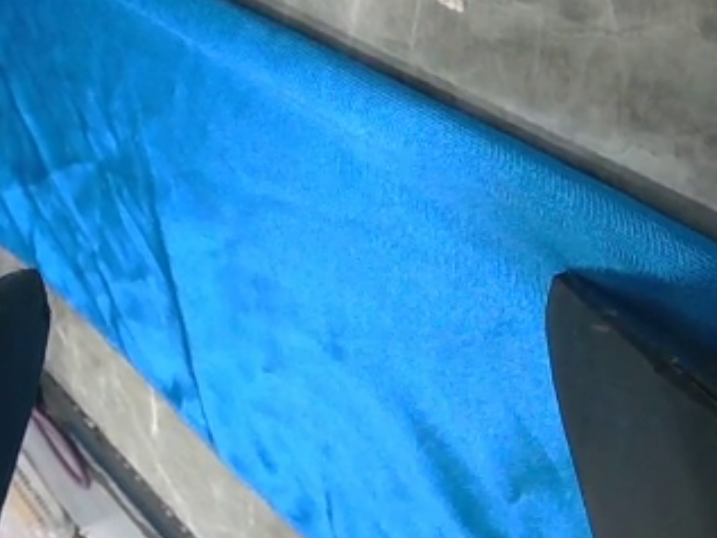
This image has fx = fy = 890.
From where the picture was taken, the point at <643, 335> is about 11.6 cm away.
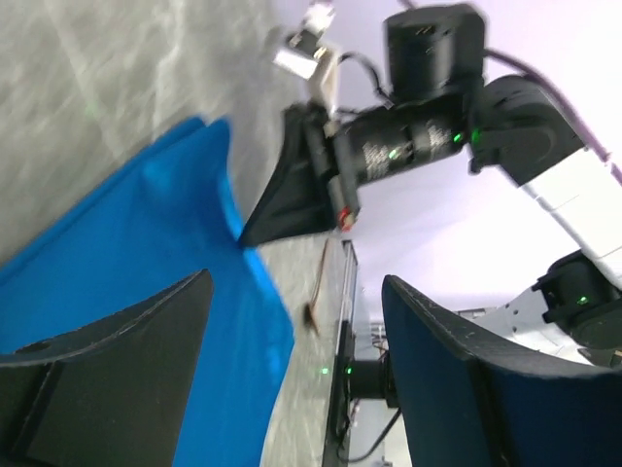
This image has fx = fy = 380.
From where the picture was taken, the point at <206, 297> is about 14.4 cm away.
